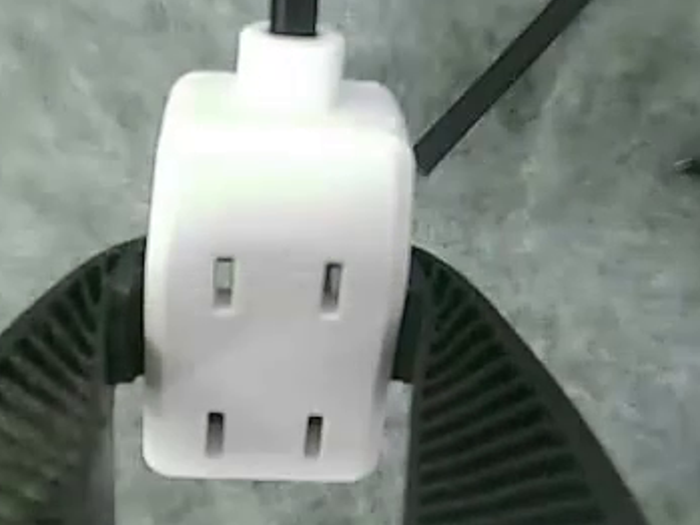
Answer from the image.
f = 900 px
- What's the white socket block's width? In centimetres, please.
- 3.3 cm
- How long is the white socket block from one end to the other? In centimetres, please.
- 5.9 cm
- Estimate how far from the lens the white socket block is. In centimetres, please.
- 11.0 cm
